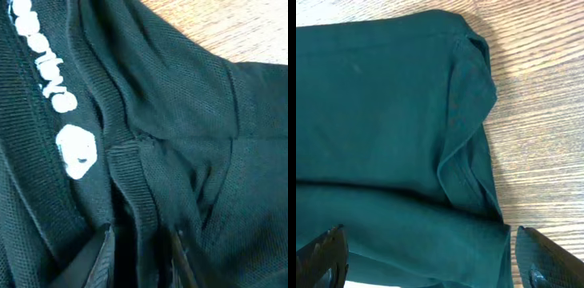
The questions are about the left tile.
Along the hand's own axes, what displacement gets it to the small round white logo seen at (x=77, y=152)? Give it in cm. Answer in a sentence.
Relative to the gripper's fingertips, the small round white logo seen at (x=77, y=152) is positioned 2.5 centimeters left, 2.6 centimeters up and 1.6 centimeters forward.
